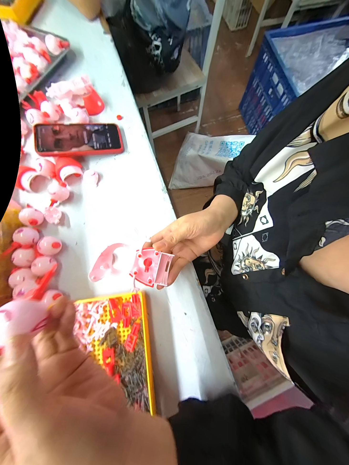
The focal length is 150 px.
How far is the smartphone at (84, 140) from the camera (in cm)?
31.9
